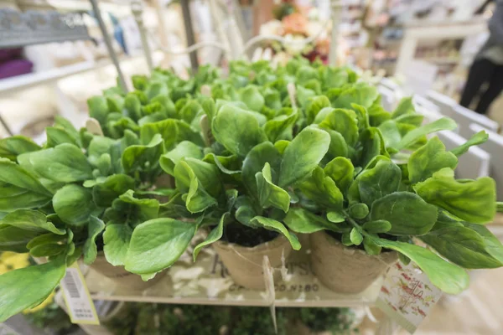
[INFO] deeper of the display shelf located at 225,291 and the small plant pot located at 345,265: the display shelf
[INFO] 3D dist the plant label card located at 78,297 to the small plant pot located at 345,265: 30.8 cm
[INFO] the spot at pixel 360,260 ↔ the display shelf located at 225,291 distance: 17.3 cm
[INFO] depth at the plant label card located at 78,297: 38.3 cm
